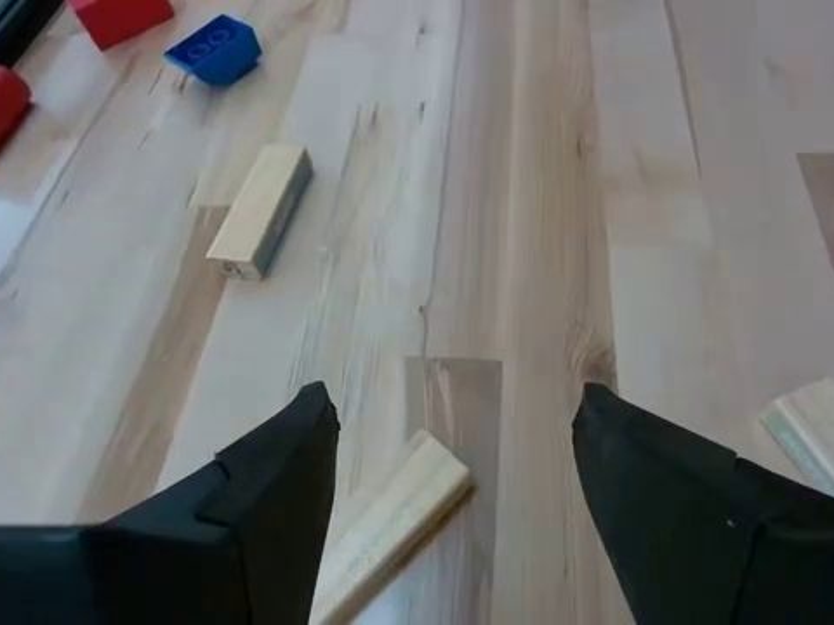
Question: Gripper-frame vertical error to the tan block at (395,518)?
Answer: 7.0cm down

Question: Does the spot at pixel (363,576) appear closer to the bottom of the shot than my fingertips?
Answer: yes

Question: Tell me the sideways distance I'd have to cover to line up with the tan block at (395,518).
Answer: 1.2cm left

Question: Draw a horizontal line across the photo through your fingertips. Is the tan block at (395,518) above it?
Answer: no

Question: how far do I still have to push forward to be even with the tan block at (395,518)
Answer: ~5.5cm

